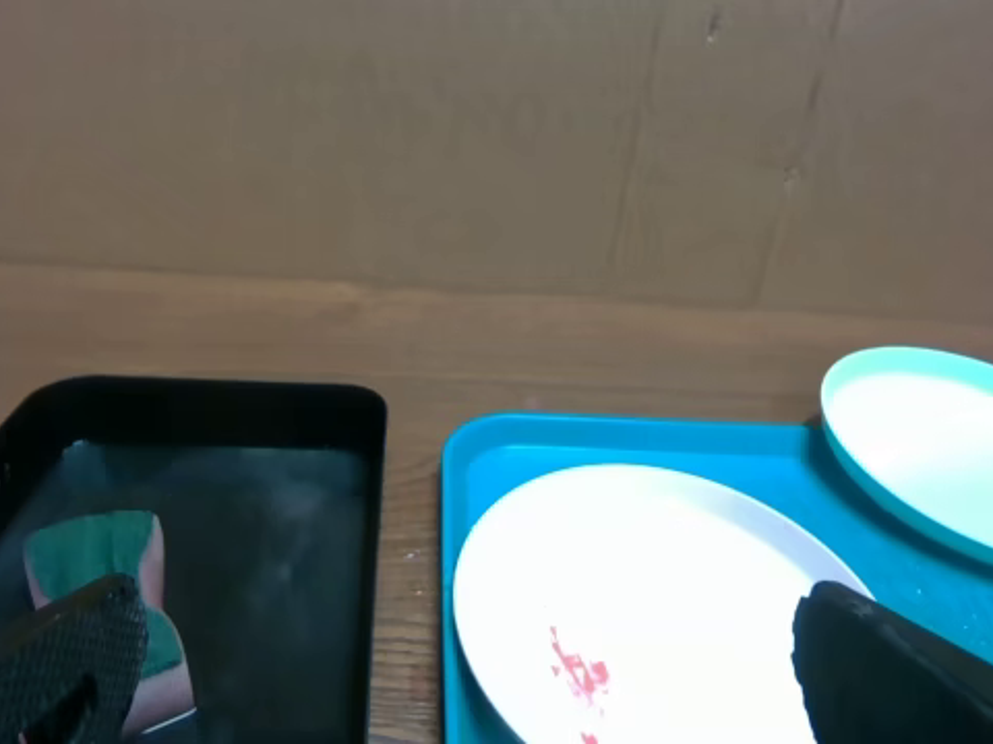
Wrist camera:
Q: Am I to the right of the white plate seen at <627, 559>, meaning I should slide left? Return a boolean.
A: False
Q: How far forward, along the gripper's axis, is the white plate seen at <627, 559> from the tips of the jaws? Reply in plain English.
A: Around 18.2cm forward.
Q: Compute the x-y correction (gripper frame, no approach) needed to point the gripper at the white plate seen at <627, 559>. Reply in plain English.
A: It's 7.5cm right and 15.2cm down.
